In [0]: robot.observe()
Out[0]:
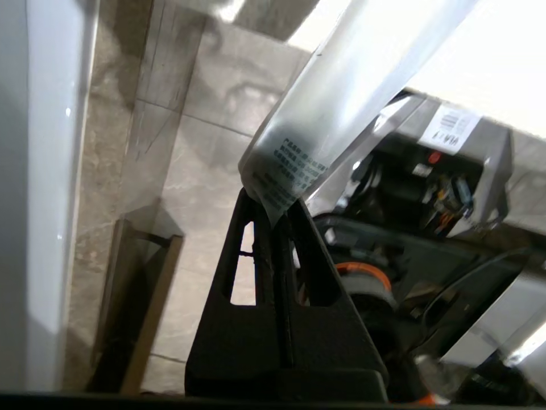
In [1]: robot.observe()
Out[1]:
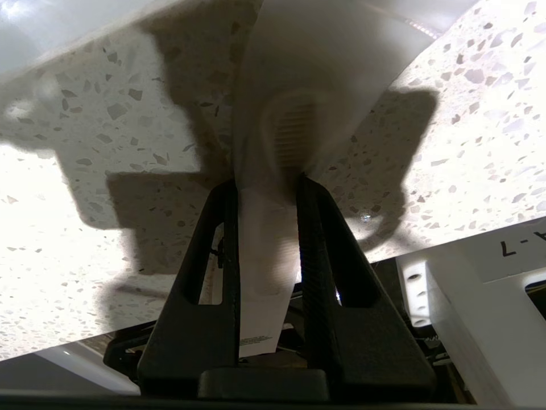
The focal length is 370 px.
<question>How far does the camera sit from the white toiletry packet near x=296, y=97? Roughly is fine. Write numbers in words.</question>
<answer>four inches</answer>
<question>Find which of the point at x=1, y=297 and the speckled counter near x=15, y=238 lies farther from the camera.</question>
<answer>the point at x=1, y=297</answer>
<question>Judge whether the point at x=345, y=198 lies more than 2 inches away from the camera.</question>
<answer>yes</answer>
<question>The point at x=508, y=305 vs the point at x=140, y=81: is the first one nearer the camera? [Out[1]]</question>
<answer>no</answer>
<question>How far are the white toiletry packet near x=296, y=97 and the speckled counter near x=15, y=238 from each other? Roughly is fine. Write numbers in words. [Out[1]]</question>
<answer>five inches</answer>
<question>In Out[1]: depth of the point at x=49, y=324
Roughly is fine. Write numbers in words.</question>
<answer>seven inches</answer>
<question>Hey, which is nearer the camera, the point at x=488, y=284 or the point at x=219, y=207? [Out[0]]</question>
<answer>the point at x=488, y=284</answer>
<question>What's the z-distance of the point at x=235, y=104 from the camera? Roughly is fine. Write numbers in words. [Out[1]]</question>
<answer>five inches</answer>
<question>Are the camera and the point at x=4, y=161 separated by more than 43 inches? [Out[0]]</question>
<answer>no</answer>
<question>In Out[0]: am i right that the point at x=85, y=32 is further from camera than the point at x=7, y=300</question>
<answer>no</answer>
